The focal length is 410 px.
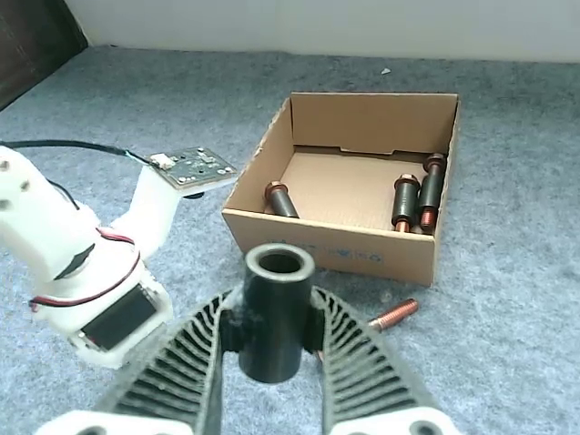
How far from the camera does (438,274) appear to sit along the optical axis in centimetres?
28.6

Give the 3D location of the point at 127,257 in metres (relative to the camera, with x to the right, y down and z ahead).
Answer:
(-0.087, 0.021, 0.223)

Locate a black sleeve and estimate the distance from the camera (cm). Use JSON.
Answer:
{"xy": [271, 336], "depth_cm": 10.7}

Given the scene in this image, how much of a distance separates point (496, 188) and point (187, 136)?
32.6 centimetres

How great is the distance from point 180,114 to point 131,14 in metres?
0.245

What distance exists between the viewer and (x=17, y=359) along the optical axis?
319 millimetres

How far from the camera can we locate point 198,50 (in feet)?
2.048

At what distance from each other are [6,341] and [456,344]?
33.9 centimetres

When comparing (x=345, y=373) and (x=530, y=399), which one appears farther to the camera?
(x=530, y=399)

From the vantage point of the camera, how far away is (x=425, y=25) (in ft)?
1.487

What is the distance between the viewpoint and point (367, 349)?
0.096m

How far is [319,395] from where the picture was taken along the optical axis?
0.819ft

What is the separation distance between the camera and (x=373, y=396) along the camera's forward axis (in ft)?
0.271

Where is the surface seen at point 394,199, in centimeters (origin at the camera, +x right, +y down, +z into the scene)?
(8.2, -1.4, 32.1)

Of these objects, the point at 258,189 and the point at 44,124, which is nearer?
the point at 258,189

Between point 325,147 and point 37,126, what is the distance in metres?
0.425

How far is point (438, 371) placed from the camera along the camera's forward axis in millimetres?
243

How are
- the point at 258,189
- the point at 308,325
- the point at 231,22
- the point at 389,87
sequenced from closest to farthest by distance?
the point at 308,325
the point at 258,189
the point at 389,87
the point at 231,22
